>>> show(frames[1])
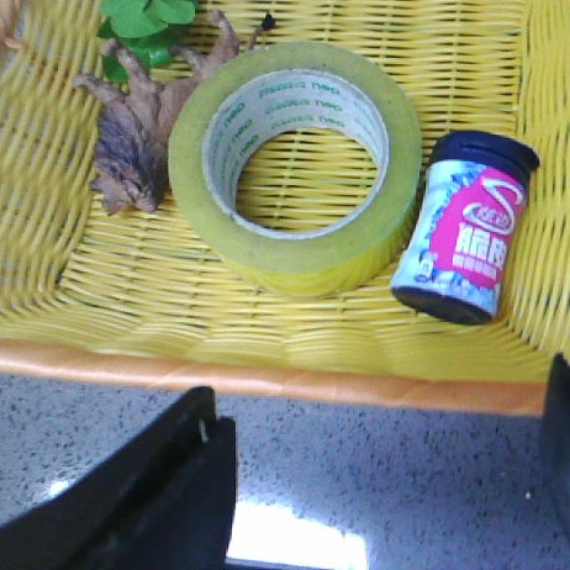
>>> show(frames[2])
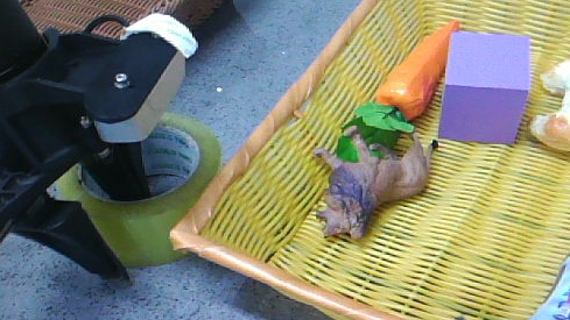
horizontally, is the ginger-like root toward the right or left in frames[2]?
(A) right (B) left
A
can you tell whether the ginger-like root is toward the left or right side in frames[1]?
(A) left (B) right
A
